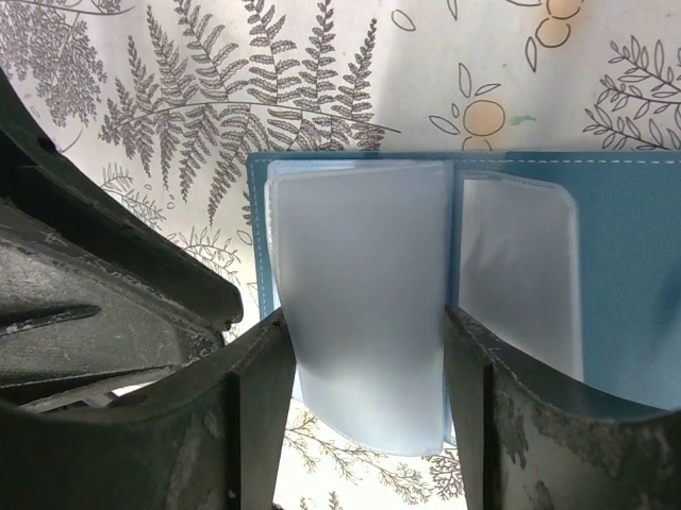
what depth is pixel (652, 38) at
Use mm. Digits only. 112
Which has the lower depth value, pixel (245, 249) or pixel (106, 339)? pixel (106, 339)
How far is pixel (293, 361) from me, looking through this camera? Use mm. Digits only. 141
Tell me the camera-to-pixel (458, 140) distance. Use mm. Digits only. 144
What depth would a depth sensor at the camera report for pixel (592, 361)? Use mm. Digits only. 134
